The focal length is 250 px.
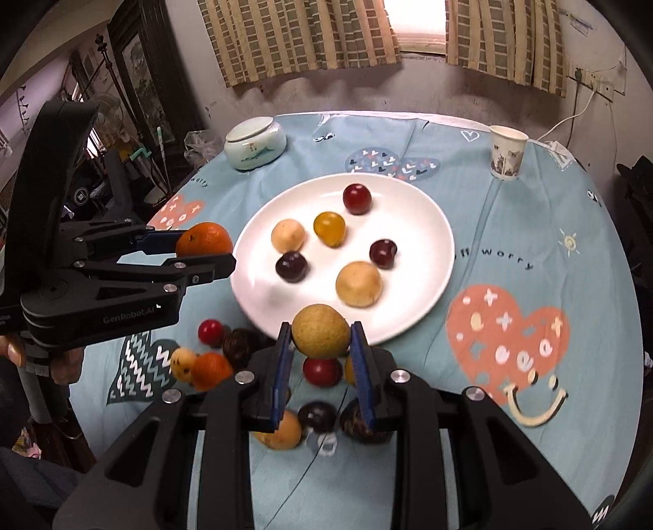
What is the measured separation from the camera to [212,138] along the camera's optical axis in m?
0.984

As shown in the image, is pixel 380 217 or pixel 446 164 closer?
pixel 380 217

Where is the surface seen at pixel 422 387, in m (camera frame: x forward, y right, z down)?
(0.070, 0.032, 0.040)

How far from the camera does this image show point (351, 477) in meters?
0.154

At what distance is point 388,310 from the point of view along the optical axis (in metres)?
0.234

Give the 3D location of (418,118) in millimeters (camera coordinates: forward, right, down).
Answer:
(470, 217, -336)

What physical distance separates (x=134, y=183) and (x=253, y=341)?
3.060m

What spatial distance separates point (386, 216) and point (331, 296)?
0.430ft

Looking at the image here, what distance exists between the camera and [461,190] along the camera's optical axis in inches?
12.78

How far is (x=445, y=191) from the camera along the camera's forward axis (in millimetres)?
329

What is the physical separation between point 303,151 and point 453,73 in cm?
76.0

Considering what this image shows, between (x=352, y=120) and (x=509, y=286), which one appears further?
(x=352, y=120)

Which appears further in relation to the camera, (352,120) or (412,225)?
(352,120)

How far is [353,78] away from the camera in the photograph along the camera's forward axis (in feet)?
2.791

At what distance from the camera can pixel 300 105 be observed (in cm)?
105.5

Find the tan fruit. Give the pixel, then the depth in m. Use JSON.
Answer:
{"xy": [320, 331], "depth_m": 0.107}

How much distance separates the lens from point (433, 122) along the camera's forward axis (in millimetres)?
459

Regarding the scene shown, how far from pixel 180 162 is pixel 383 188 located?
1.586m
